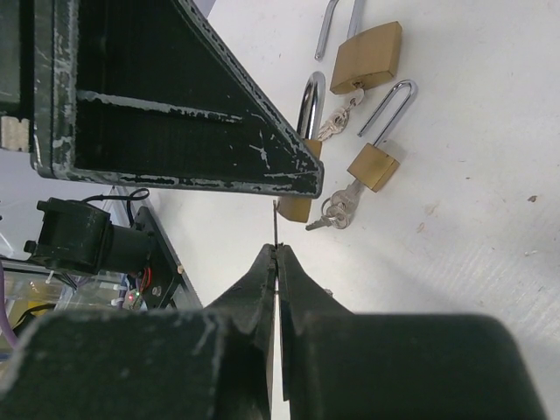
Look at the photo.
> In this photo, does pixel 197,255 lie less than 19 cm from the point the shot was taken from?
nope
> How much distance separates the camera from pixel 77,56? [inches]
about 3.5 in
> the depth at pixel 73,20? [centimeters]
about 8.6 cm
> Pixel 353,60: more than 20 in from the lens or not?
nope
